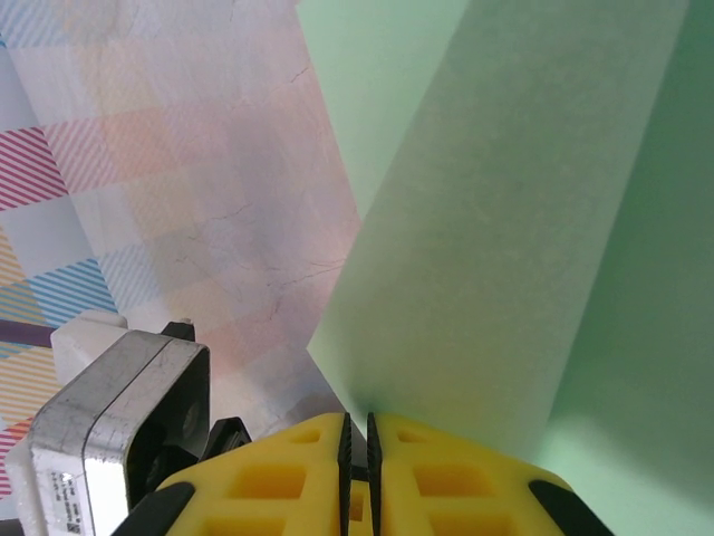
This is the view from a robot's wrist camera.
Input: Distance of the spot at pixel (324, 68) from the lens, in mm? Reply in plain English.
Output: 107 mm.
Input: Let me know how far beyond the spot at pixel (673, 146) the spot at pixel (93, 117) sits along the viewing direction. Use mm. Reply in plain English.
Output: 238 mm more distance.
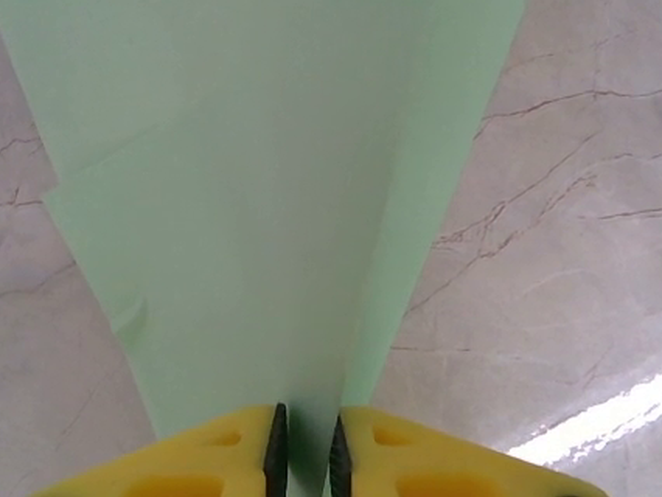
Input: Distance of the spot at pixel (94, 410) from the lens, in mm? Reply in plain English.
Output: 118 mm.
